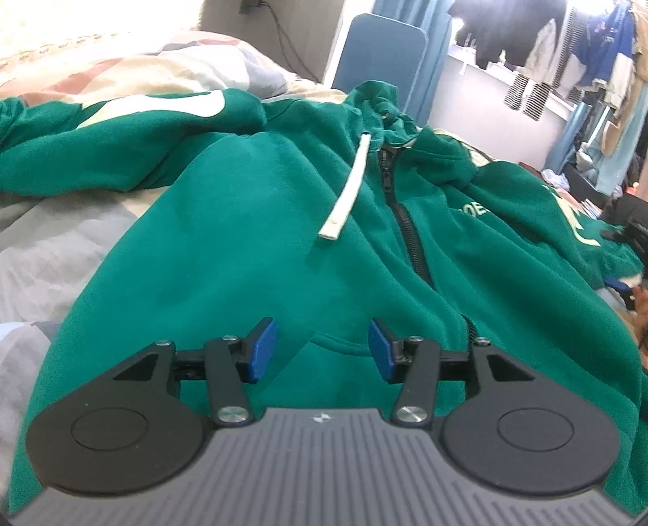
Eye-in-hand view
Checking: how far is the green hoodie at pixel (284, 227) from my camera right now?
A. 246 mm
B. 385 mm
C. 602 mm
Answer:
A
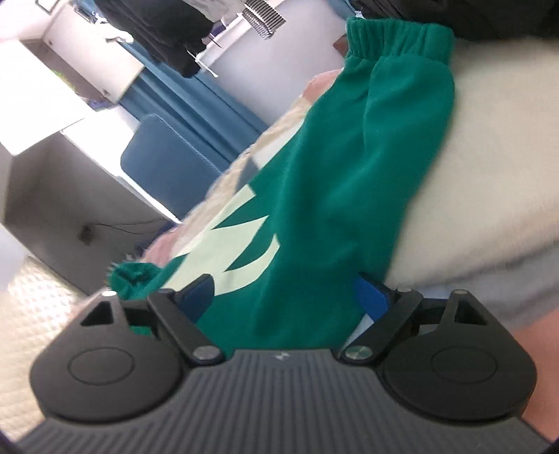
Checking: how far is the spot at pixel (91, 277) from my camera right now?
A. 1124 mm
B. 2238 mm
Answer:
A
